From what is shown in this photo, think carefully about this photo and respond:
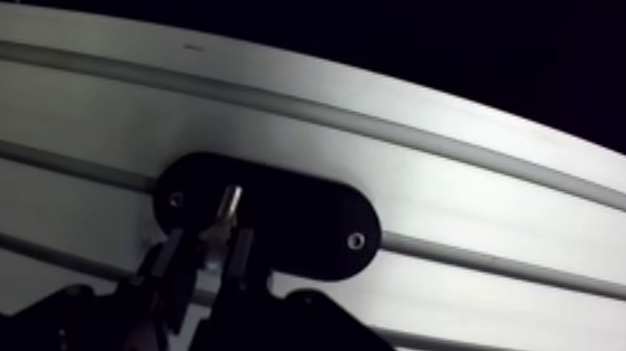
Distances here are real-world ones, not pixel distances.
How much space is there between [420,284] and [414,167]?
0.06 metres

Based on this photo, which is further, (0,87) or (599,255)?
(599,255)

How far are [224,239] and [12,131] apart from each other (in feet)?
0.44

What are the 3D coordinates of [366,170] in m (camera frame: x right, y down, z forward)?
(0.024, -0.002, 0.226)

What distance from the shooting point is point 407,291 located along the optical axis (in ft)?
0.78

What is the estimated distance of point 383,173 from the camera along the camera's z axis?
0.23 m

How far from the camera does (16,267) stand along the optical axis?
0.23 meters

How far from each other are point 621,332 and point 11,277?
356 mm

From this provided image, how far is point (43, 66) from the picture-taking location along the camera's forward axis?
212 millimetres

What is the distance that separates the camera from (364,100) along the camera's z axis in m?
0.22

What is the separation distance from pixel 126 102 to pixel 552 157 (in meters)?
0.21

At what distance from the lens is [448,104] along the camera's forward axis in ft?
0.73

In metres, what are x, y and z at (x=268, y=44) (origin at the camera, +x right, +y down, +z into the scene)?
(-0.020, -0.058, 0.215)

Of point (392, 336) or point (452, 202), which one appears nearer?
point (452, 202)

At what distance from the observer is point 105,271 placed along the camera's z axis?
0.782 ft

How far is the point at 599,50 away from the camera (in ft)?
0.72

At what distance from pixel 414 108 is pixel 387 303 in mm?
95

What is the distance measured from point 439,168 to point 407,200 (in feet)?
0.07

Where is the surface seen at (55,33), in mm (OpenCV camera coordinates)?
(-123, -70, 209)

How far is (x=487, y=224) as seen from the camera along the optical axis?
0.763 ft

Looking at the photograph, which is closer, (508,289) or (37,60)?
(37,60)
